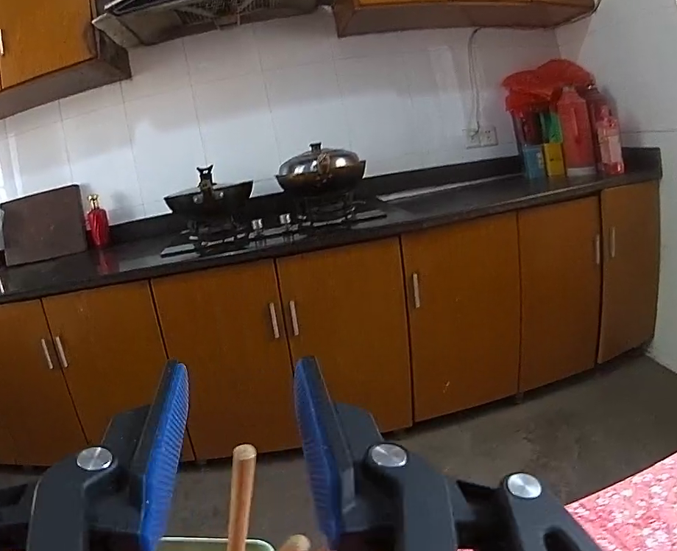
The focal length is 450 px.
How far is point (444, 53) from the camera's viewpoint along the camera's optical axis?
1.860 m

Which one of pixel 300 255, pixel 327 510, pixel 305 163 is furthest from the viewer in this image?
pixel 305 163

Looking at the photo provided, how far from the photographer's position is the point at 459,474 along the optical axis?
4.405 ft

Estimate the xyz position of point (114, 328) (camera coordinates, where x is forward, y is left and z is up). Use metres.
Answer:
(1.316, 0.705, -0.177)

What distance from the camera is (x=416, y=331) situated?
1480 millimetres

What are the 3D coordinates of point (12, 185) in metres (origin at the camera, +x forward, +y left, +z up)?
(1.679, 1.490, 0.415)

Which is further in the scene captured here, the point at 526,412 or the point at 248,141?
the point at 248,141

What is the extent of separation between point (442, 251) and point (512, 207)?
293 millimetres

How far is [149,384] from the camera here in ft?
4.523

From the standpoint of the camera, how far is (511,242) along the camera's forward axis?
1.461 meters

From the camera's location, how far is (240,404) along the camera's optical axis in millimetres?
1447

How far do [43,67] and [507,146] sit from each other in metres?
2.000

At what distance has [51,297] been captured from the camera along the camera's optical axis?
1.258 m

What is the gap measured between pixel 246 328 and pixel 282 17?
1.316 meters

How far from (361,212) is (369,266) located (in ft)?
0.895

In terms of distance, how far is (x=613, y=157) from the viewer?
1.546 metres

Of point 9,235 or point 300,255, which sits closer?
point 300,255

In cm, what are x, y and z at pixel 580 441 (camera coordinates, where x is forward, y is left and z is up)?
(135.4, -87.4, -56.8)

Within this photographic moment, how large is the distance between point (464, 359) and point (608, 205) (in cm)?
79.5

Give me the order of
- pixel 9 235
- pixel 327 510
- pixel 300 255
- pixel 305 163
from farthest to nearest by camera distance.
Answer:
1. pixel 9 235
2. pixel 305 163
3. pixel 300 255
4. pixel 327 510

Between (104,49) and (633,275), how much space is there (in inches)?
88.35

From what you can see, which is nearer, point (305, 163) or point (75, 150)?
point (305, 163)

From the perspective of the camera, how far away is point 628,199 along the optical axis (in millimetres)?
1504
